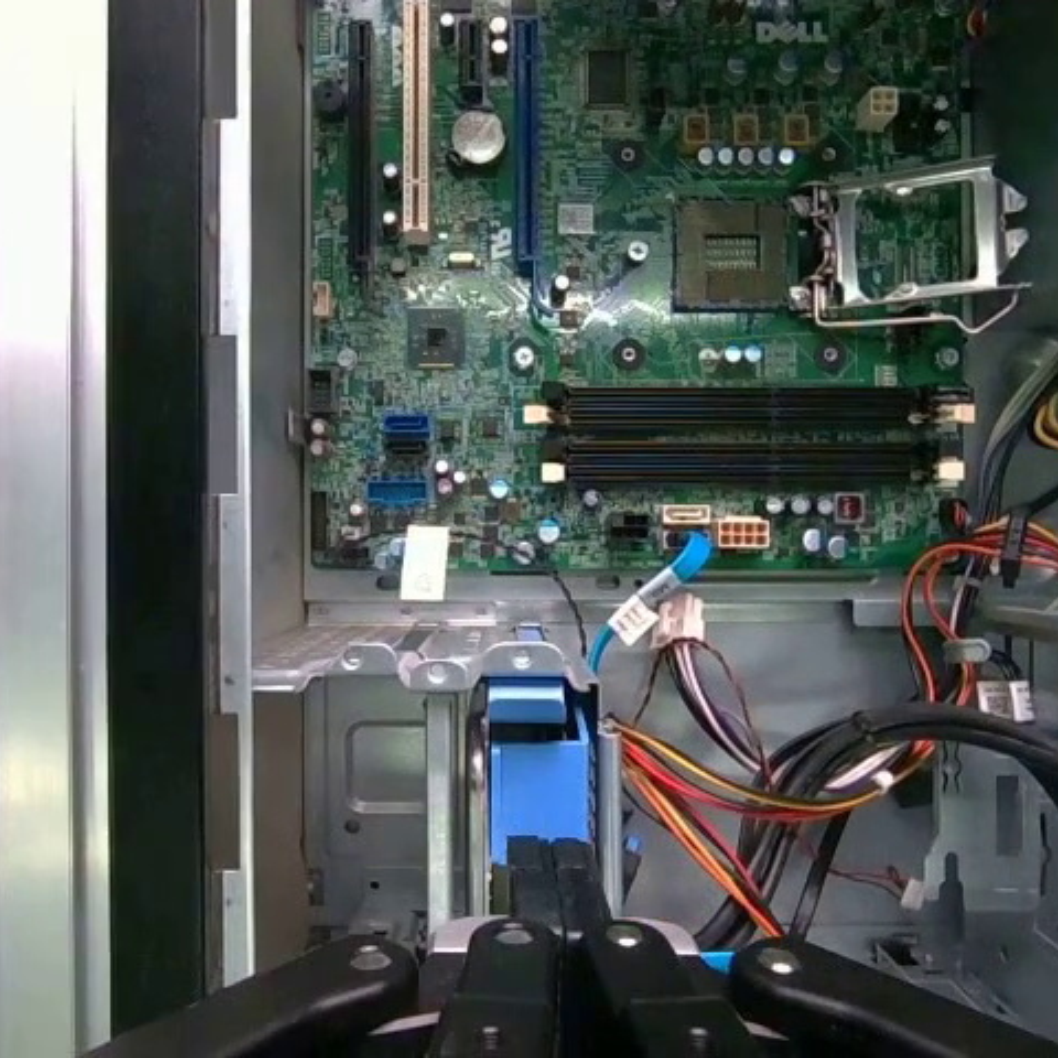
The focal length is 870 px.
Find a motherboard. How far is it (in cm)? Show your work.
Pixel: (618, 325)
Edges: (311, 286), (968, 286)
Apparent span = 968 − 311 = 657 px
Actual span ≈ 23.3 cm
Distance = focal length × actual span ÷ apparent span = 870 × 23.3 ÷ 657 = 30.9 cm
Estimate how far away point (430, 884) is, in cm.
18.9
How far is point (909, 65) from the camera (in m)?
0.32
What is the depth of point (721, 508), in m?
0.32
